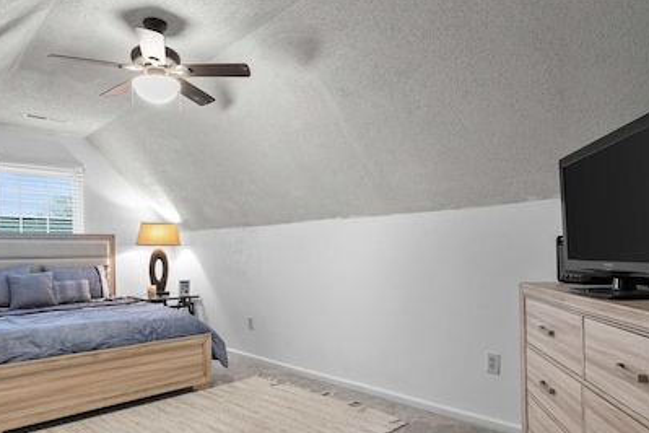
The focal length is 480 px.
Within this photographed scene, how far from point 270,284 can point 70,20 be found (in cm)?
263

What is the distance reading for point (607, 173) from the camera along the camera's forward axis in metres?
1.75

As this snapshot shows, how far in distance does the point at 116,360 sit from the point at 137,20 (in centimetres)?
214

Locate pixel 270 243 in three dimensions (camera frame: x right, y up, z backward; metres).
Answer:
(-0.51, -0.27, -4.53)

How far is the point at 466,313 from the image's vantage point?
3002 millimetres

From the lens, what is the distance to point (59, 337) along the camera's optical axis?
296 centimetres

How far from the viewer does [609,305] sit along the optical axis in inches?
57.0

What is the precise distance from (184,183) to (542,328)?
3768 millimetres

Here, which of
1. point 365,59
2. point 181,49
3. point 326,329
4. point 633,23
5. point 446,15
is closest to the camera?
point 633,23

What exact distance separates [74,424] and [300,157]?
2.33 m

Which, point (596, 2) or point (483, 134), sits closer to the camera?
point (596, 2)

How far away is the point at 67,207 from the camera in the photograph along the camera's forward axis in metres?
5.15

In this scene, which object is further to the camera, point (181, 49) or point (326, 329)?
point (326, 329)

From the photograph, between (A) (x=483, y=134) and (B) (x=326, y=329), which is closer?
(A) (x=483, y=134)

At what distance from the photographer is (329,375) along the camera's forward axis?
12.7ft

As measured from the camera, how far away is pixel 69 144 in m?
5.21

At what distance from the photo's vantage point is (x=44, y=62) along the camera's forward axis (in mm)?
3319

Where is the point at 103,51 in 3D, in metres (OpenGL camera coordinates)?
(-1.41, 1.04, -3.14)

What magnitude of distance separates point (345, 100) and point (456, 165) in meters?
0.76

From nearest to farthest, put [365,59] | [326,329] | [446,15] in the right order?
[446,15] → [365,59] → [326,329]

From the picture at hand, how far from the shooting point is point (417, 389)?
127 inches

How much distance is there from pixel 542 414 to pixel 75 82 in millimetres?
3790

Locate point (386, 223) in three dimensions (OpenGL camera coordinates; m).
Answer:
(0.46, -0.07, -3.55)
